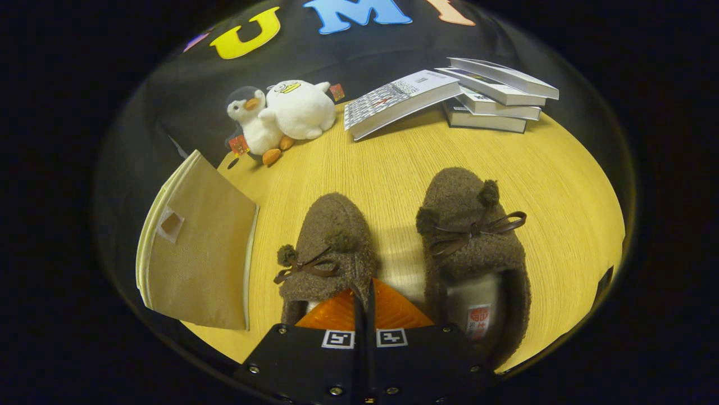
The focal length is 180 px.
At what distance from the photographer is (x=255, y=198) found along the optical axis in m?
0.350

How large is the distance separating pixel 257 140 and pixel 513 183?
509mm

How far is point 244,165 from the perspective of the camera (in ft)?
1.522

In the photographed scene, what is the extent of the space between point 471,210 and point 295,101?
0.412 meters

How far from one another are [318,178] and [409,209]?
175 millimetres

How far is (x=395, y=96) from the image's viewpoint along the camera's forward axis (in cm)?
29.6

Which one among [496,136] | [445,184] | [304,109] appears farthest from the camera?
[304,109]

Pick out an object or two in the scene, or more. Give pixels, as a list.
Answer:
- beige fabric storage box [197,259]

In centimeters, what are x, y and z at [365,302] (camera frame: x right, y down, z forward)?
(0.1, 6.8, 10.5)

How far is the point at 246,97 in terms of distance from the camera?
27.1 centimetres

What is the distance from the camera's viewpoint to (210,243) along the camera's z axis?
6.89 inches

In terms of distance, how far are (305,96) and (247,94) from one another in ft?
0.469

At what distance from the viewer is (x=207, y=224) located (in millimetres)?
178

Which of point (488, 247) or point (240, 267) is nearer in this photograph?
point (488, 247)

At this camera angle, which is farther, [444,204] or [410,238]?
[410,238]

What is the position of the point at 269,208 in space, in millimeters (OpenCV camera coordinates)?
(-179, -3, 317)

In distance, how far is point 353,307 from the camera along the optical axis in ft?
0.319

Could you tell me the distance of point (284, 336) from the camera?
58mm
